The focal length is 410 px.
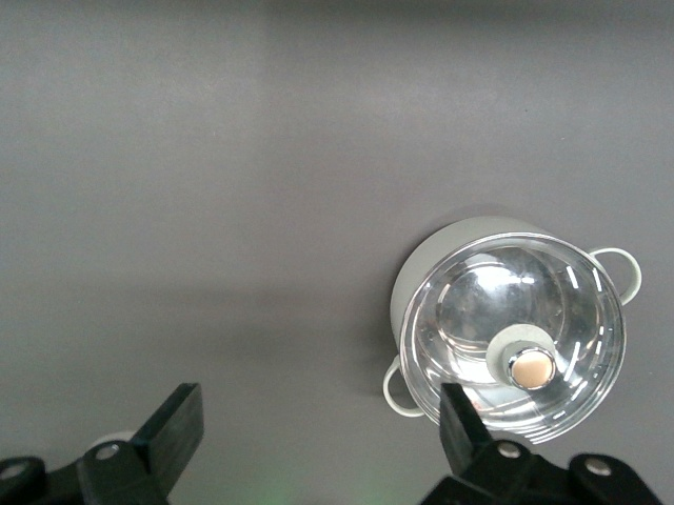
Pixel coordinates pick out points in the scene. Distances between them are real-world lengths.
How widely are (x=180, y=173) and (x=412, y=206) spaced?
316 millimetres

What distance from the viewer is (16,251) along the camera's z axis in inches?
23.04

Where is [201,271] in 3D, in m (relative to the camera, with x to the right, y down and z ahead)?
(-0.196, 0.025, 0.578)

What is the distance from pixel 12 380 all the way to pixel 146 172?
1.311ft

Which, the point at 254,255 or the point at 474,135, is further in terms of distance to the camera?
the point at 254,255

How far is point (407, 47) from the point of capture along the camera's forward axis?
0.507 m

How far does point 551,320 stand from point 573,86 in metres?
0.297

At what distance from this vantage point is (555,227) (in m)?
0.542

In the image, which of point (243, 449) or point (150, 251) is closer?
point (150, 251)

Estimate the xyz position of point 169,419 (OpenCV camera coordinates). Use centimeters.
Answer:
(-5.3, 5.1, 12.6)

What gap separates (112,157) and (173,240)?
138mm

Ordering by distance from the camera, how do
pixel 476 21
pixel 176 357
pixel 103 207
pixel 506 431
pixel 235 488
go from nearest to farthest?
pixel 506 431 → pixel 476 21 → pixel 103 207 → pixel 176 357 → pixel 235 488

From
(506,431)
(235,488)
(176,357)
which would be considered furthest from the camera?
(235,488)

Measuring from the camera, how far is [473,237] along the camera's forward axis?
0.434 meters

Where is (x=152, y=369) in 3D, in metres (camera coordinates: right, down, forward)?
(-0.284, 0.175, 0.612)

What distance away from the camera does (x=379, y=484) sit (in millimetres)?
633

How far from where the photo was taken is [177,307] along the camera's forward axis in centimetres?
59.1

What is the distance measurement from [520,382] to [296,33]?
1.561ft

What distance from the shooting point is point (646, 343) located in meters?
0.567

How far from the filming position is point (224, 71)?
522 millimetres

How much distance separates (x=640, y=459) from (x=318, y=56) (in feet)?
2.419

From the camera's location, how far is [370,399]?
0.605 meters

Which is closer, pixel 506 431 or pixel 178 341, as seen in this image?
pixel 506 431
